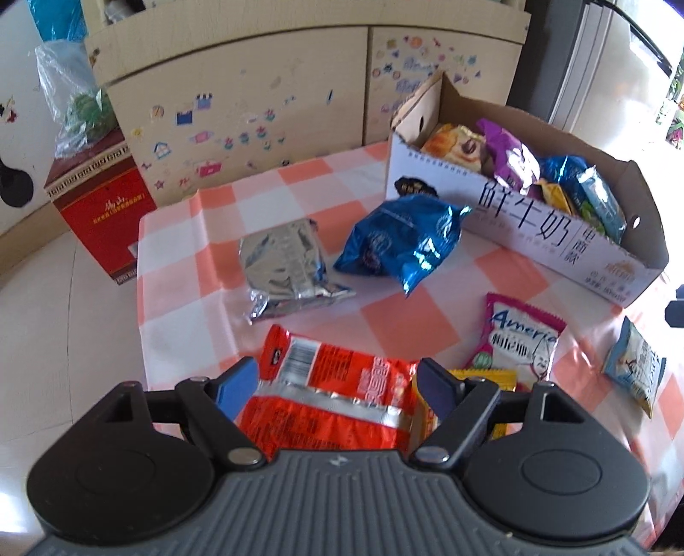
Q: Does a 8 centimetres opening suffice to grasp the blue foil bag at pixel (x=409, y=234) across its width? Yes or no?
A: Yes
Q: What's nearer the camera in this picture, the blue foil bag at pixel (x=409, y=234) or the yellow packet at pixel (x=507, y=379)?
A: The yellow packet
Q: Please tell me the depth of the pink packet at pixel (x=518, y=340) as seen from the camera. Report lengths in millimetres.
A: About 186 millimetres
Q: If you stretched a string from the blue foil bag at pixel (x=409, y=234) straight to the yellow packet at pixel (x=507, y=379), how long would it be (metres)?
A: About 0.112 metres
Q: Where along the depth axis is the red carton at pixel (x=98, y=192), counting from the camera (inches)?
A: About 15.9 inches
